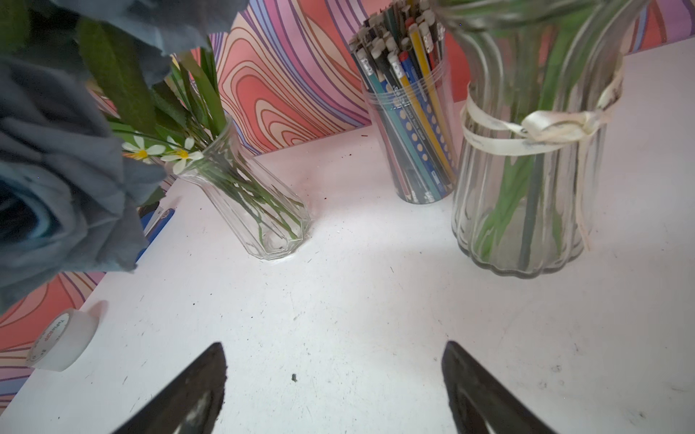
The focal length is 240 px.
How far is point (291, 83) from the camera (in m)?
0.501
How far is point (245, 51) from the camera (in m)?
0.478
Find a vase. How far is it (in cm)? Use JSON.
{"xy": [257, 204], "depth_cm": 31.7}
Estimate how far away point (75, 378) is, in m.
0.426
